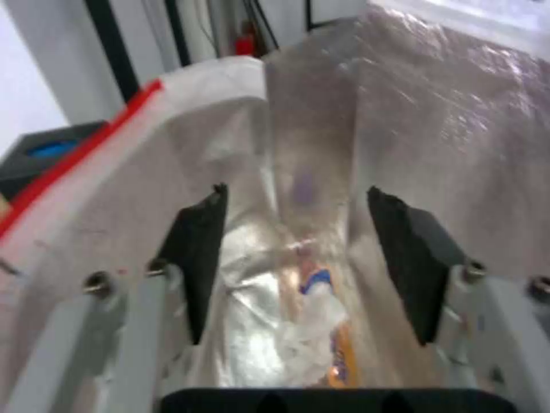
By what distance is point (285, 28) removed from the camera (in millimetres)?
2652
